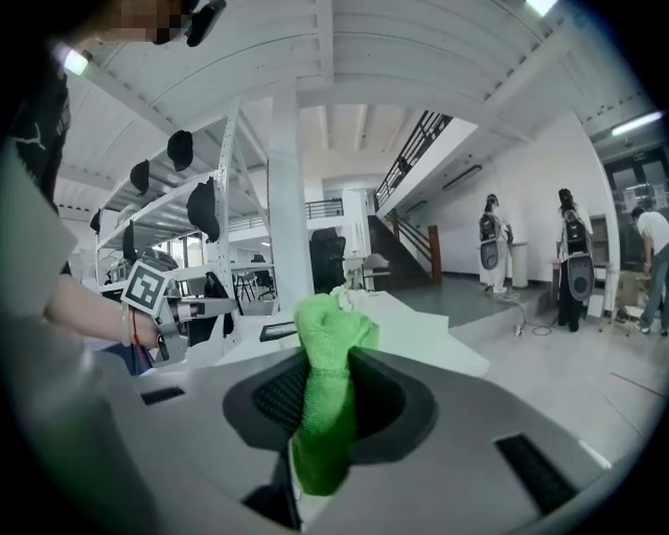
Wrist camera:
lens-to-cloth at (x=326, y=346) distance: 0.09 m
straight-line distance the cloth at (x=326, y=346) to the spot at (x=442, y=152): 3.41 m
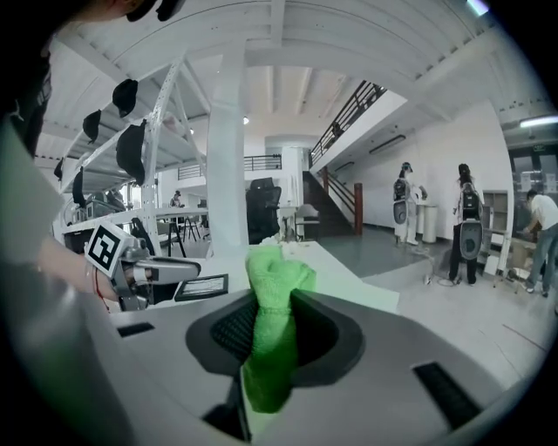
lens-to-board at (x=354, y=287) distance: 0.26 m
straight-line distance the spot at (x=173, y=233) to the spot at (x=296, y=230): 2.06 m
